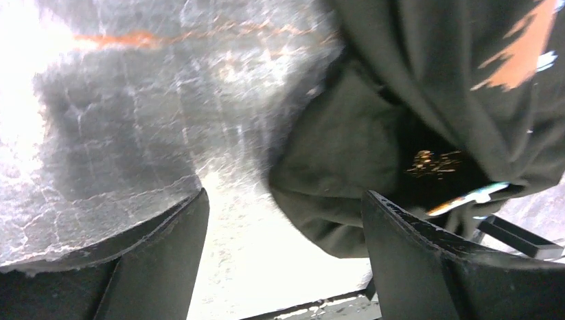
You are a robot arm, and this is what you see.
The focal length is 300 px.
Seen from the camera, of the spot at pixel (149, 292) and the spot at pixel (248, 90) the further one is the spot at pixel (248, 90).
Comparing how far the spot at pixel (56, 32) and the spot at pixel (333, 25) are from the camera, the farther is the spot at pixel (333, 25).
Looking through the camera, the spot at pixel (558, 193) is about 425 mm away.
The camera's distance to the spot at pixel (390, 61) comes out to 136 mm.
